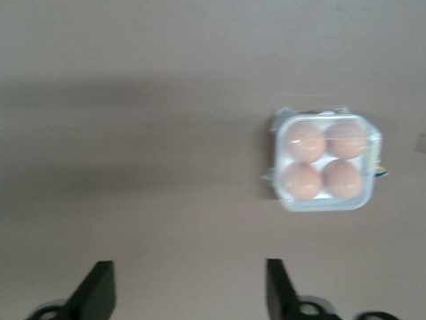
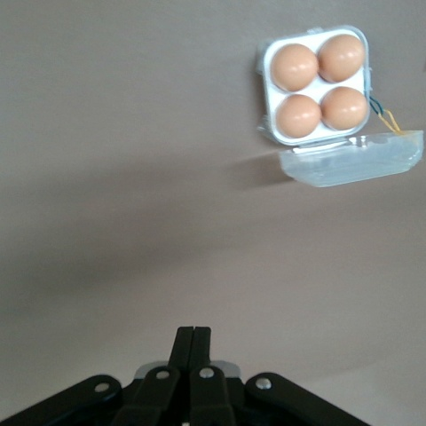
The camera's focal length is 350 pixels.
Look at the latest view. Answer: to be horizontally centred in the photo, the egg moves left.
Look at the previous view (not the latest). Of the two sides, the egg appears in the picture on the right.
